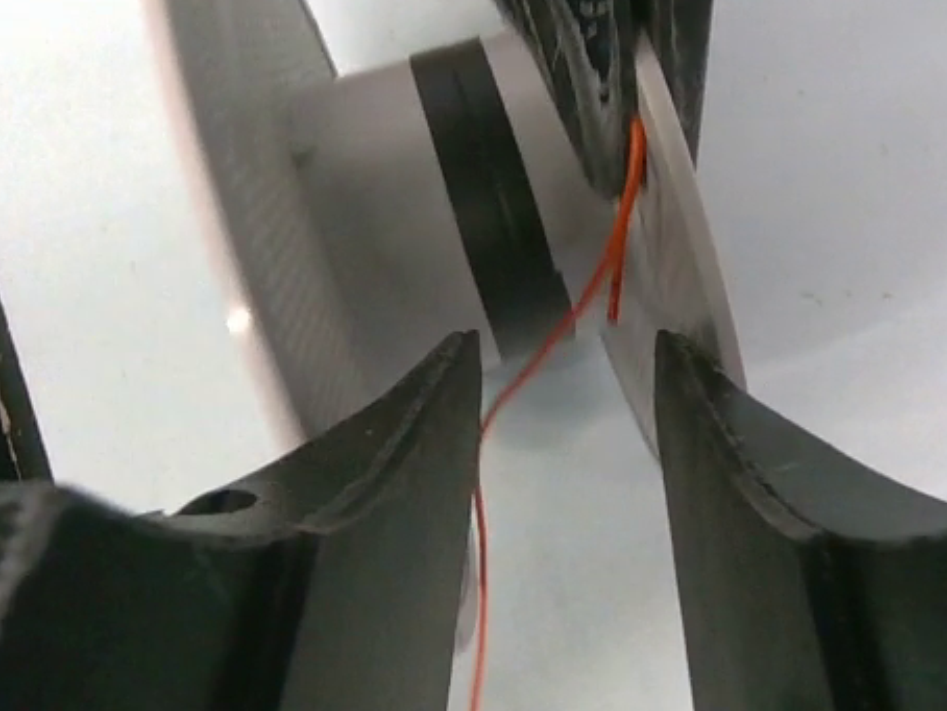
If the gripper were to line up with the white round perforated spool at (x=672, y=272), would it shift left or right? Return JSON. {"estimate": "right"}
